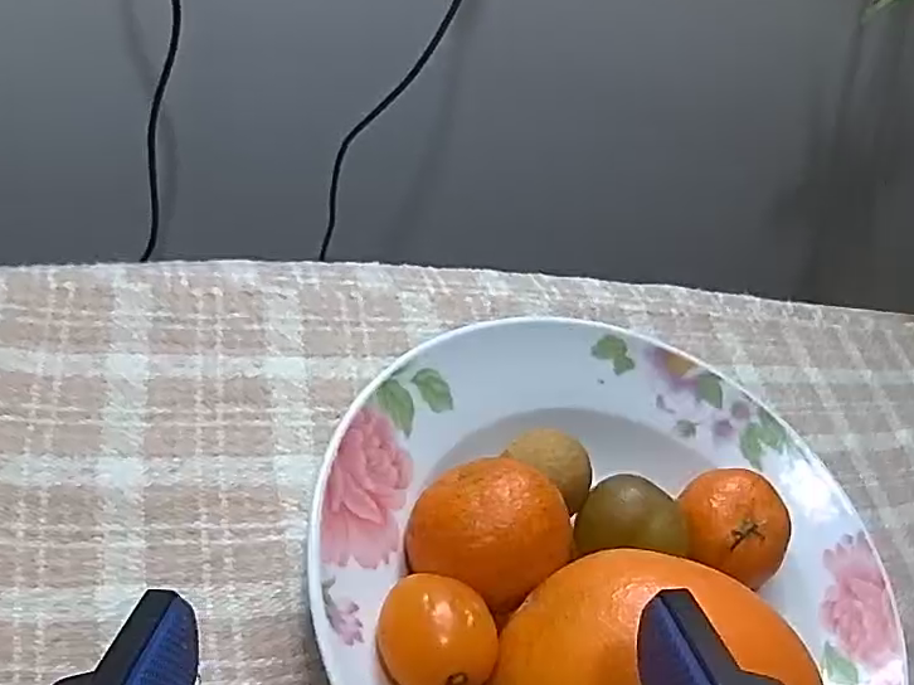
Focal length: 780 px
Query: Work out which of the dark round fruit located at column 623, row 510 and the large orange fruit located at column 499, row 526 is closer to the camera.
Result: the large orange fruit
